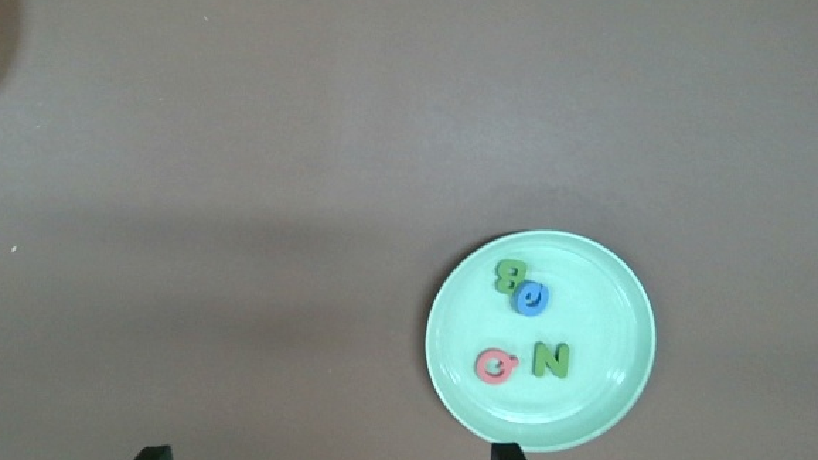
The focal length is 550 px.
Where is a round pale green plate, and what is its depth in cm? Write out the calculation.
Position in the image: (599, 313)
Edge pixels: (426, 341), (654, 341)
Span in the image = 654 - 426 = 228 px
Real span ≈ 19.6 cm
Distance = focal length × real span / span in the image = 550 × 19.6 / 228 = 47.3 cm
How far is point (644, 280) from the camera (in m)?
0.49
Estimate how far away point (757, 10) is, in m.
0.45
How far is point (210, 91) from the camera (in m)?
0.48
